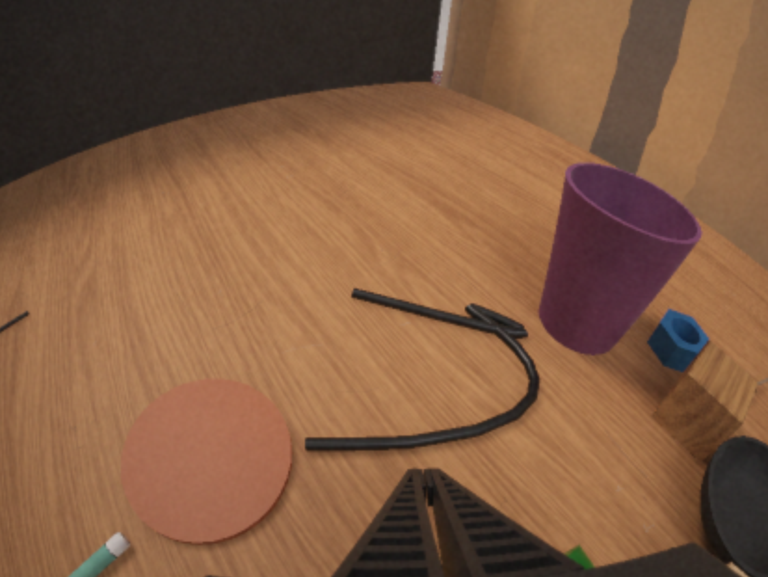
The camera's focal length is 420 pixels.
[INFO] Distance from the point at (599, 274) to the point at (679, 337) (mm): 96
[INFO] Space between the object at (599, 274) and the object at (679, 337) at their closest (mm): 22
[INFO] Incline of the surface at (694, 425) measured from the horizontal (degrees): 90
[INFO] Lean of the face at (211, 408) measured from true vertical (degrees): 90
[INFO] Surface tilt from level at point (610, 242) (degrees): 82
